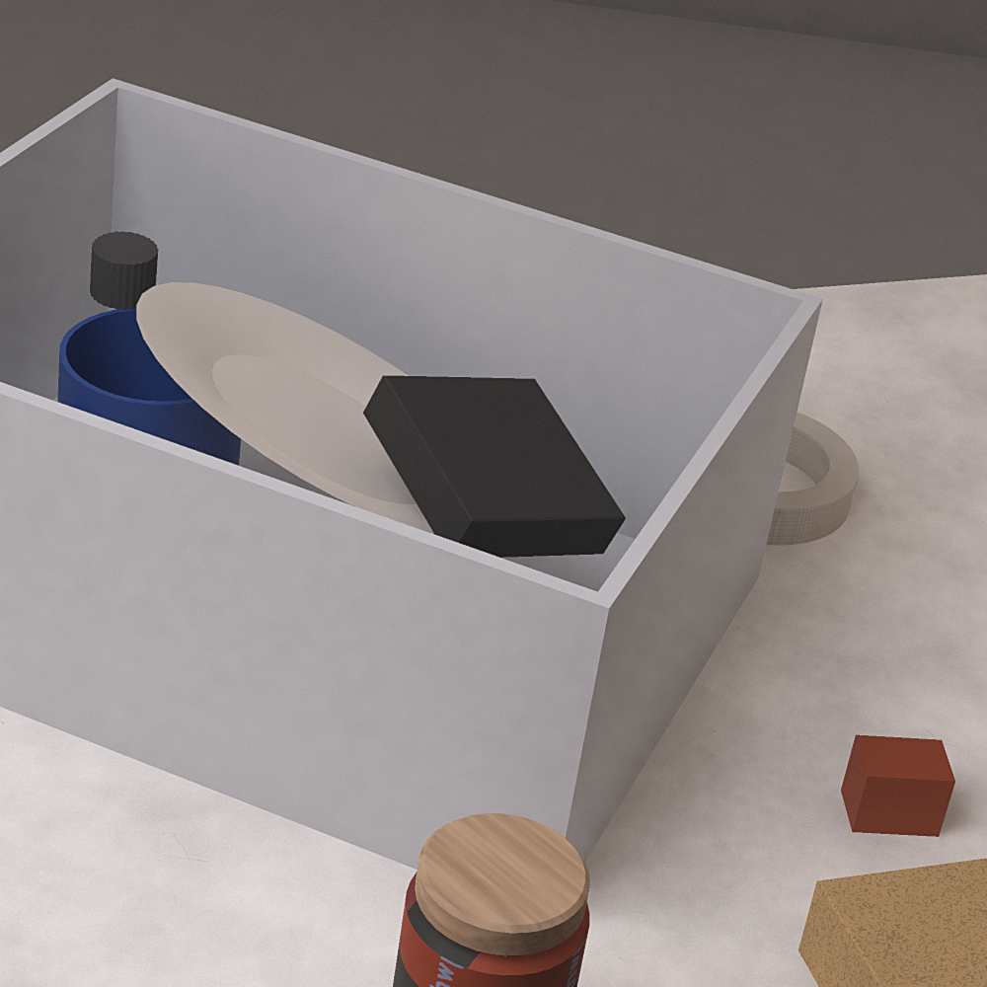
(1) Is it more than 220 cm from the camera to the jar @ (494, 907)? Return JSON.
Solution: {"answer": false}
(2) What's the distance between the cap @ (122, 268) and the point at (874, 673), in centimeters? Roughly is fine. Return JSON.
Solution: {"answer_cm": 43}
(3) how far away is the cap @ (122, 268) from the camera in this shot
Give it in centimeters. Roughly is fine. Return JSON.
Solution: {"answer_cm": 122}
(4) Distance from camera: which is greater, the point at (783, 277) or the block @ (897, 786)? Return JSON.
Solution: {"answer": "point at (783, 277)"}
